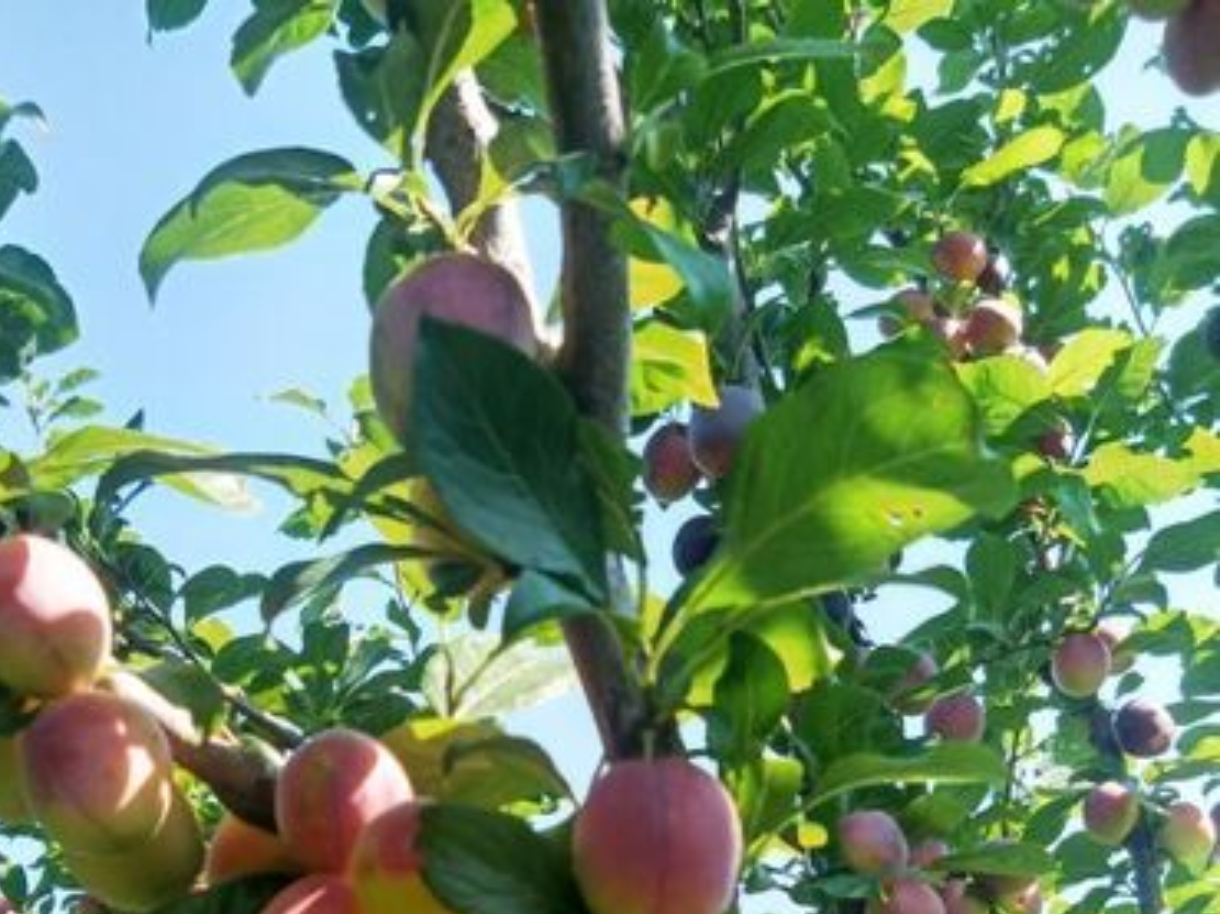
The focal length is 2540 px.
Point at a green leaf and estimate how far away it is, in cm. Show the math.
Position in the image: (849, 480)
Endpoints: (684, 615), (971, 397)
Size in the image = √((971 − 684)² + (615 − 397)²) = 360 px
Physical size ≈ 7.5 cm
Distance from the camera = focal length × physical size ÷ size in the image = 2540 × 7.5 ÷ 360 = 52.9 cm
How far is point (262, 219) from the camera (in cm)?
64.4
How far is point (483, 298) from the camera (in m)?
0.562
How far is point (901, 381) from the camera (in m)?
0.520
